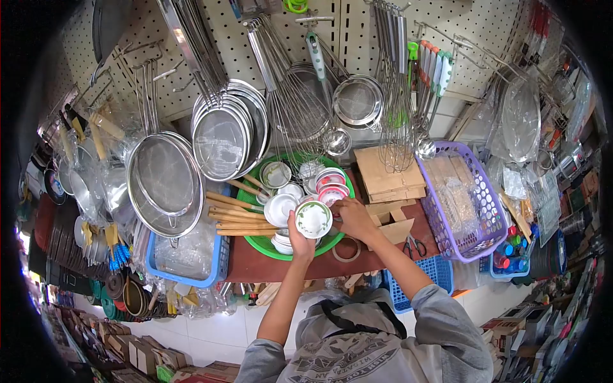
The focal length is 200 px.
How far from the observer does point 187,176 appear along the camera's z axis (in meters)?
0.33

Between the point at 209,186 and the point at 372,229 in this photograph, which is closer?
the point at 372,229

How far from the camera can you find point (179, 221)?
35.6 cm

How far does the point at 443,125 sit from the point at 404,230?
18.34 inches

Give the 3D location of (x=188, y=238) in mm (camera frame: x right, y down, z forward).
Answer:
(-433, 157, 561)

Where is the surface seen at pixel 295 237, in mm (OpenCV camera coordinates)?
(-43, 98, 425)

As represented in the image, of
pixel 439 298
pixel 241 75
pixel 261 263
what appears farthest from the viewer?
pixel 261 263

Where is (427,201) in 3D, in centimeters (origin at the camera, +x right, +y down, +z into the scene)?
(39.9, 3.0, 61.2)

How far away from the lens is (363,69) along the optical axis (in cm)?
38.9

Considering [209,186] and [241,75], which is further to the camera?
[209,186]

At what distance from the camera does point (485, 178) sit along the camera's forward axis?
22.32 inches

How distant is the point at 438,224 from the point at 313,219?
43.3 cm

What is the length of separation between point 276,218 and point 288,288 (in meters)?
0.18

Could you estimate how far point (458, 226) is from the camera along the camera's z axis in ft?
1.68

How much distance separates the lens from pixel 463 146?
64.2 centimetres

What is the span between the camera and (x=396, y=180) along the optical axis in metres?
0.56

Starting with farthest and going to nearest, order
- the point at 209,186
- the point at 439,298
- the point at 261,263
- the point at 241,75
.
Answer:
the point at 261,263 > the point at 209,186 > the point at 241,75 > the point at 439,298

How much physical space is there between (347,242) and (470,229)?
459 mm

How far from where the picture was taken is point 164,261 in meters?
0.51

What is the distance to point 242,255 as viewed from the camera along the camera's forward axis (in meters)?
0.62

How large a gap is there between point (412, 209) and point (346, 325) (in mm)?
492

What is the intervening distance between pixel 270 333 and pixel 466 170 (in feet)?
2.87
